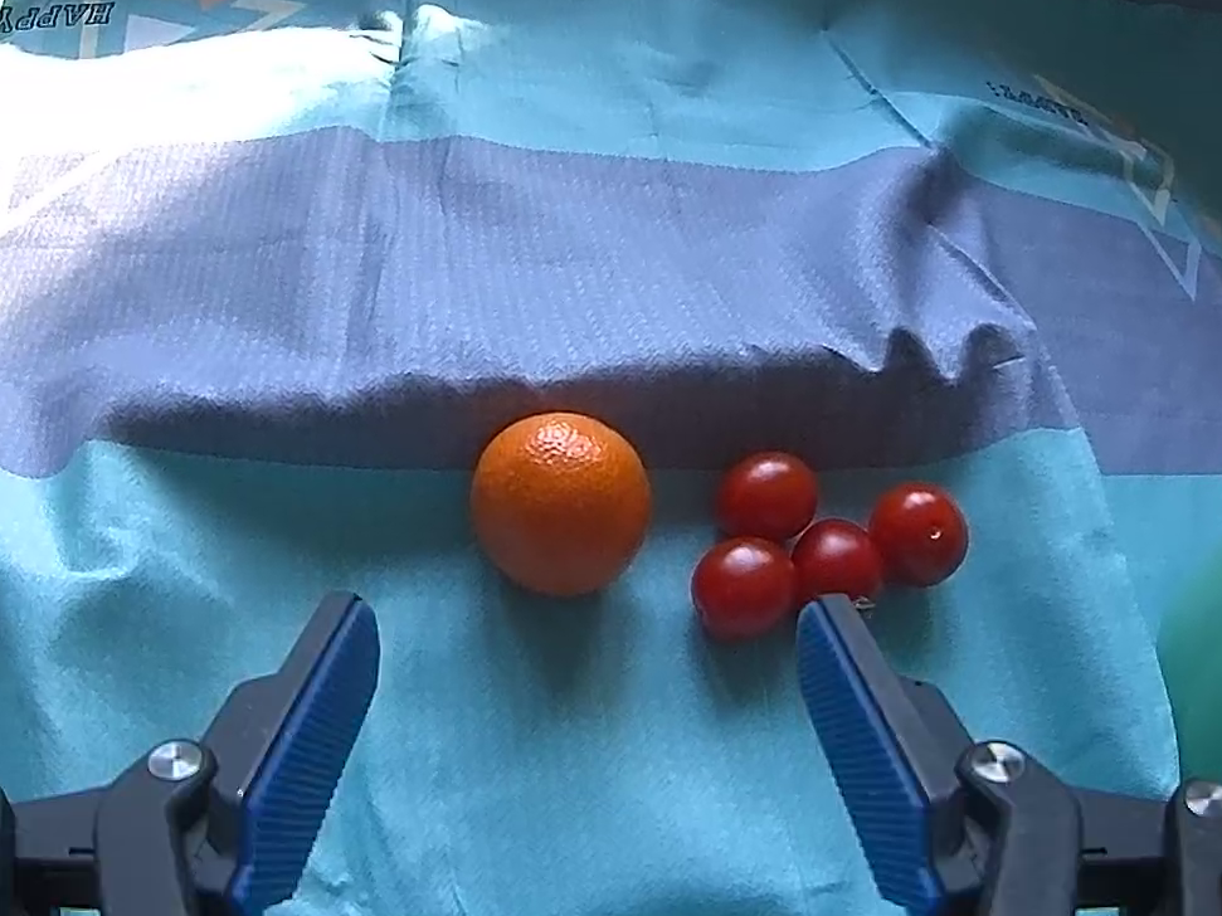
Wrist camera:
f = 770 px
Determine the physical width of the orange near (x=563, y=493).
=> 4.3 cm.
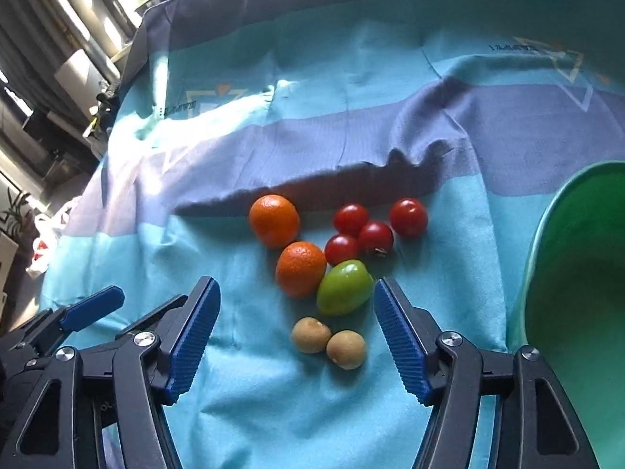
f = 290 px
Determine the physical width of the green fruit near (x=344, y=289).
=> 4.1 cm.
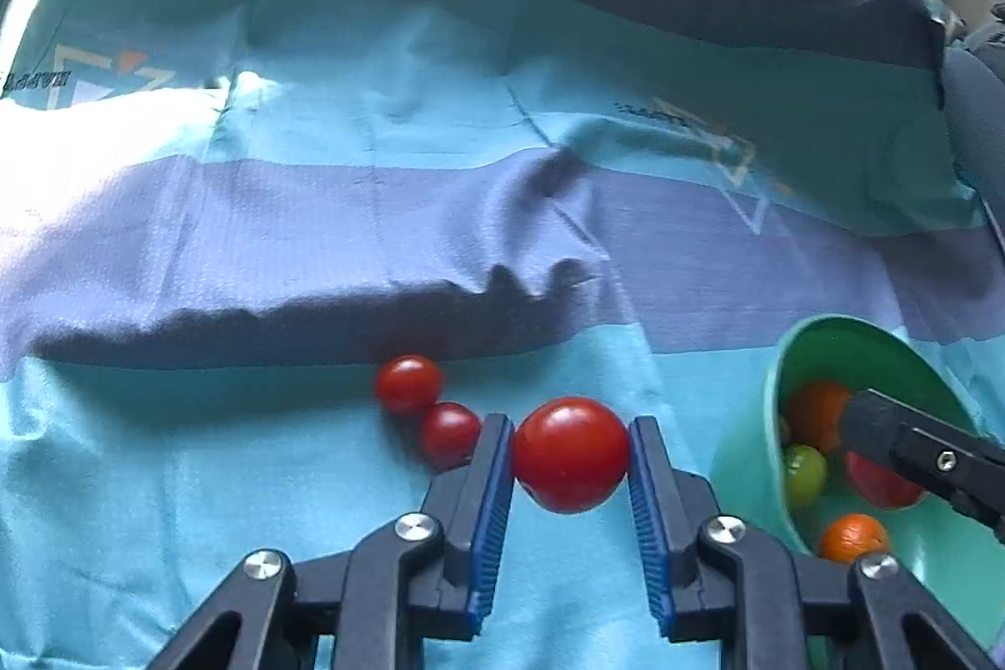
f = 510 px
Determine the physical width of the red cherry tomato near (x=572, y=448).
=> 2.7 cm.
